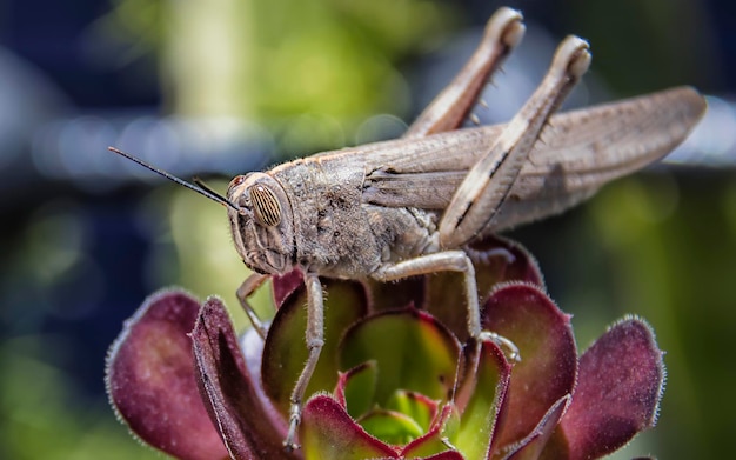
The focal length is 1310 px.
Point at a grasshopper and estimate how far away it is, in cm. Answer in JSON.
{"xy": [440, 187], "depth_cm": 16.1}
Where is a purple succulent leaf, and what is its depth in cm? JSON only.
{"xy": [293, 340], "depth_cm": 12.7}
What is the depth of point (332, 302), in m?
0.13
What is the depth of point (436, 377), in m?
0.13
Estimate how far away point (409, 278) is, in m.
0.14
